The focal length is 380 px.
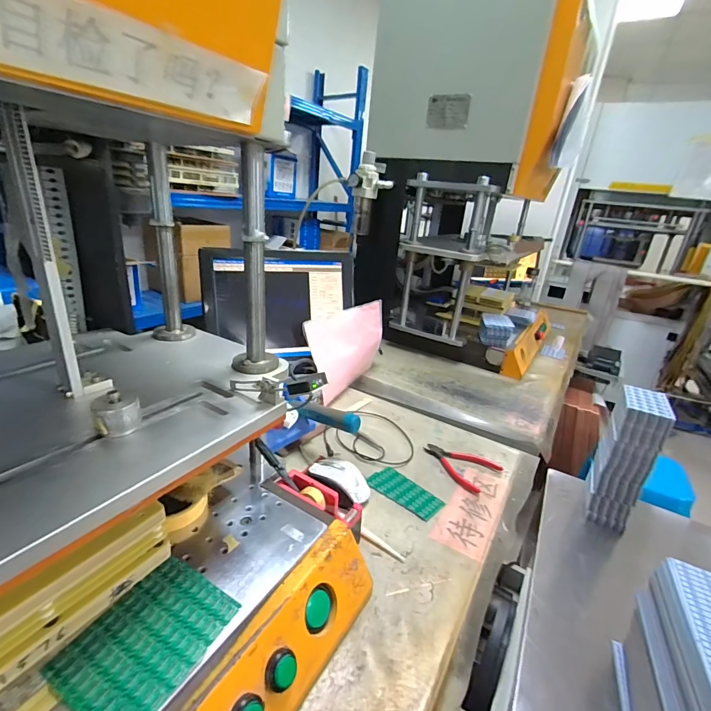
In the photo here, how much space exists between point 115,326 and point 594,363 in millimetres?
1892

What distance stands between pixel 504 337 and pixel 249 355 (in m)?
0.85

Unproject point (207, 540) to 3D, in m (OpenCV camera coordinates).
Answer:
(-0.172, 0.215, 0.443)

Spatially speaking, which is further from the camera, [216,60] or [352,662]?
[352,662]

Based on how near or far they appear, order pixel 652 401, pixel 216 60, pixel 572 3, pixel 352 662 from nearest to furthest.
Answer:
pixel 216 60 < pixel 352 662 < pixel 652 401 < pixel 572 3

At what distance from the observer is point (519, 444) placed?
0.87m

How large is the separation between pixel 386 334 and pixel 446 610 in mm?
900

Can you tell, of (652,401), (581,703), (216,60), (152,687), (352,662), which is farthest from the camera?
(652,401)

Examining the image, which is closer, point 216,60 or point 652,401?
point 216,60

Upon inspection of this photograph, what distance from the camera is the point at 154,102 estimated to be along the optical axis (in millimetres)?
261

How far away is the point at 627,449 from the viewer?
729 millimetres

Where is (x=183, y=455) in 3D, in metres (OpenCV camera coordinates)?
(-0.152, 0.089, 0.338)

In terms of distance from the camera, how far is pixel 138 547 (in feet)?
1.13

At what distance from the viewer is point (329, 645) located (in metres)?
0.41

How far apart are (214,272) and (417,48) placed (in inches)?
32.12

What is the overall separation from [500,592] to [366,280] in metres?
0.96

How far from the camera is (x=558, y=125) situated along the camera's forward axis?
3.232 feet

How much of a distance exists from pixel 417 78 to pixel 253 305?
948 mm

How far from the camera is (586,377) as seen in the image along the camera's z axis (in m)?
1.77

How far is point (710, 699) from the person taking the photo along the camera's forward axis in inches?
13.94

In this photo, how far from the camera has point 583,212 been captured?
244.3 centimetres

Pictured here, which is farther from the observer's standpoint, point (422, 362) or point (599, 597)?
point (422, 362)

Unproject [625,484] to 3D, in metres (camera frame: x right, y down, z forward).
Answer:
(0.531, 0.254, 0.750)
